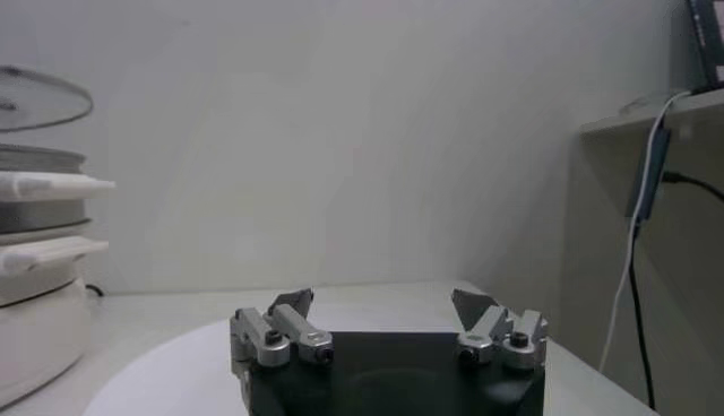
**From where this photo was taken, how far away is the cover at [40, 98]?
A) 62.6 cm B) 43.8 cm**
A) 62.6 cm

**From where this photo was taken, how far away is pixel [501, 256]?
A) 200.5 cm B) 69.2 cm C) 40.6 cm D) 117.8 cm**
B) 69.2 cm

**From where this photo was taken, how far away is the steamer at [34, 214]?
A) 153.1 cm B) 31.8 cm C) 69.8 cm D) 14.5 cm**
B) 31.8 cm

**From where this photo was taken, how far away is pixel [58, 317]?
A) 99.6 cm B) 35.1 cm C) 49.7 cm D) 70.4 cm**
B) 35.1 cm

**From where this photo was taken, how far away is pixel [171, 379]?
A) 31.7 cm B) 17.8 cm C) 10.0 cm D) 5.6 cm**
A) 31.7 cm

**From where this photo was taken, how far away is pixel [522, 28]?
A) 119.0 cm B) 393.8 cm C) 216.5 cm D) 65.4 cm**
D) 65.4 cm

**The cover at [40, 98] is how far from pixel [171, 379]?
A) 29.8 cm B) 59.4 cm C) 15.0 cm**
B) 59.4 cm

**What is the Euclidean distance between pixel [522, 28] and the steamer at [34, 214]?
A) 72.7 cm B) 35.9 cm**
A) 72.7 cm

